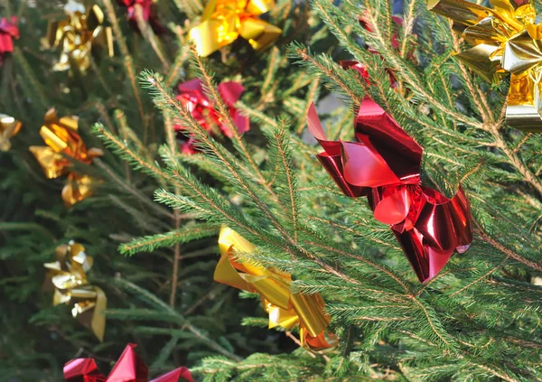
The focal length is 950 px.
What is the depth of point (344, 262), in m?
0.862
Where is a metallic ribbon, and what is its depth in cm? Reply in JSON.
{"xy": [397, 189], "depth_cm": 80.3}
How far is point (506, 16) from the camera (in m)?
0.854
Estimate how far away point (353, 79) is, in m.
0.872
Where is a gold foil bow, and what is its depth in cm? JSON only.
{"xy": [273, 292], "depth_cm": 94.5}
